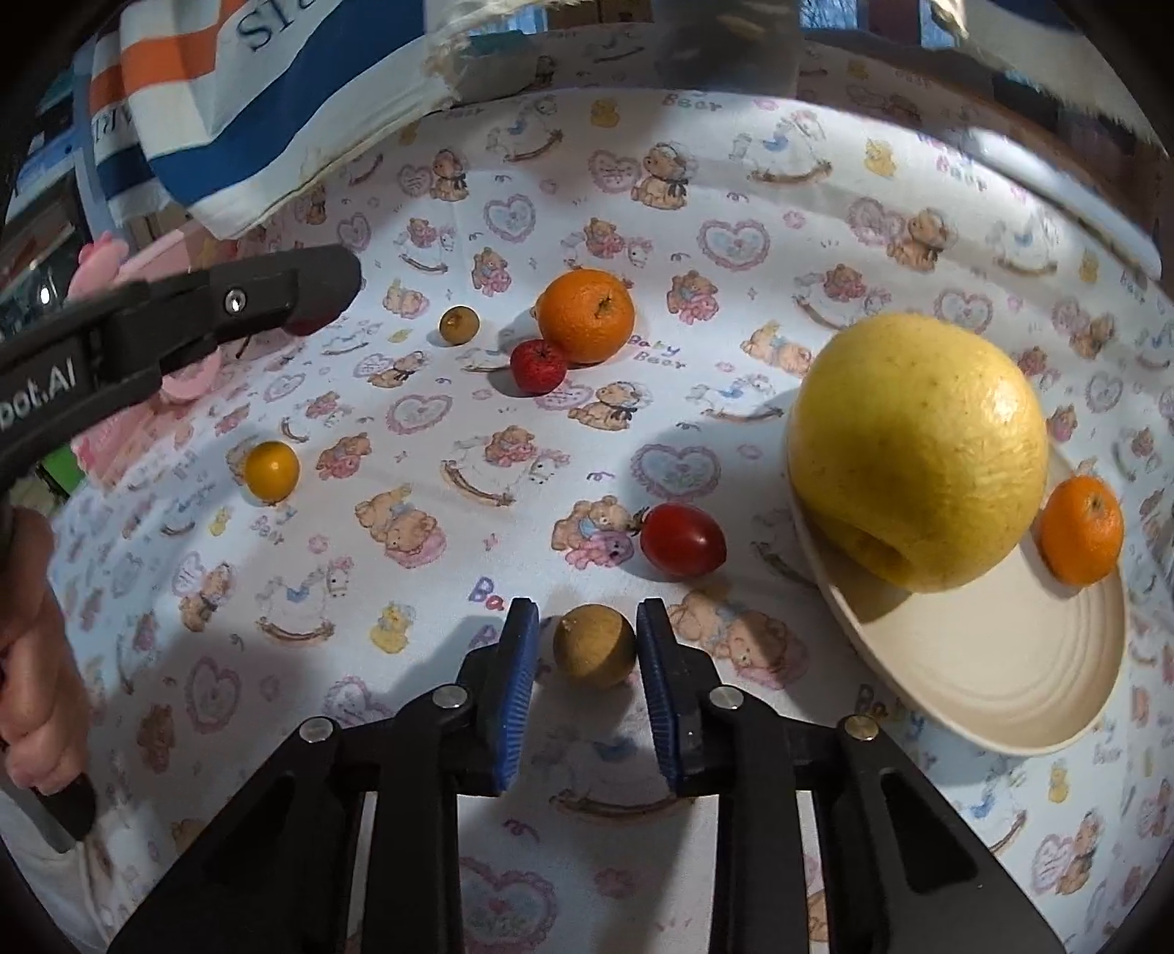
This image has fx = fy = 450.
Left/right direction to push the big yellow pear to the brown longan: left.
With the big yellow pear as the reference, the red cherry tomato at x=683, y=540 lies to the left in the picture.
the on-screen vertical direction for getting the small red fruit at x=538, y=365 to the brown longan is down
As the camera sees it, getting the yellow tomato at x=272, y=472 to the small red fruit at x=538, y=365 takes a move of 12.1 cm to the right, 5.0 cm up and 3.4 cm forward.
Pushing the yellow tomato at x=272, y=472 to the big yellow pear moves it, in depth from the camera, closer
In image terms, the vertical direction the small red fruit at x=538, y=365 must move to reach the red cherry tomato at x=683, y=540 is down.
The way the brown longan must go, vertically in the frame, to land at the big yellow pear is up.
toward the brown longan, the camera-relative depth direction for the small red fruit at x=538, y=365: closer
